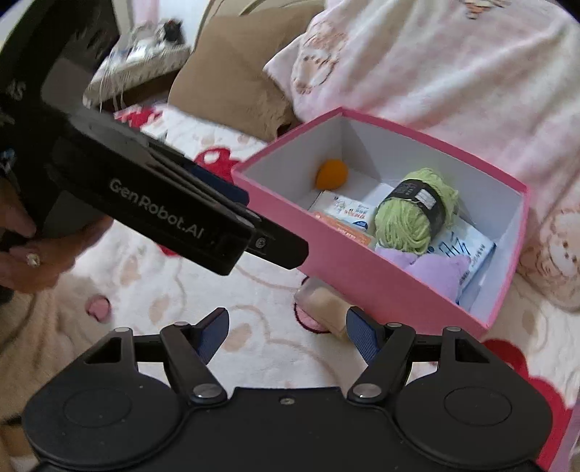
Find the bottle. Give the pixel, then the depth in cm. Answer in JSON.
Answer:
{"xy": [323, 305], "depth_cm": 26.4}

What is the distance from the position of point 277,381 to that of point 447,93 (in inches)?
15.44

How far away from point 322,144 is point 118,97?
4.434ft

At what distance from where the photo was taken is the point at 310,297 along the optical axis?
27.4cm

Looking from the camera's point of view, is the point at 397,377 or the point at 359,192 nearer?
the point at 397,377

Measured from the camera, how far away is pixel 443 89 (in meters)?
0.260

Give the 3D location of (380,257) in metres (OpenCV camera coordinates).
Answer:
(0.067, 0.004, 0.184)

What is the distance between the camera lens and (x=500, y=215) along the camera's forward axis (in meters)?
0.259

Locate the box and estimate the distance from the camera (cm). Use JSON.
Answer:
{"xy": [348, 269], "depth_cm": 22.7}

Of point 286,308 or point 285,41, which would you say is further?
point 285,41

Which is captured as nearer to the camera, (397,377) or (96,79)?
(397,377)

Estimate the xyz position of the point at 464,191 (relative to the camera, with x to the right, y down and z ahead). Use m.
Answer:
(0.228, -0.076, 0.285)

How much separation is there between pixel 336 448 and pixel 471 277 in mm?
298

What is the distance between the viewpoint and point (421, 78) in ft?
0.913

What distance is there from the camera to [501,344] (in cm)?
21.3

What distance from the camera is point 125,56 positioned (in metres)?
1.064

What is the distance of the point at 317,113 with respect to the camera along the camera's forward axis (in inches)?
16.14

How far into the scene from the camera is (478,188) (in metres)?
0.266

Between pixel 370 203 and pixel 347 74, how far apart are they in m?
0.204
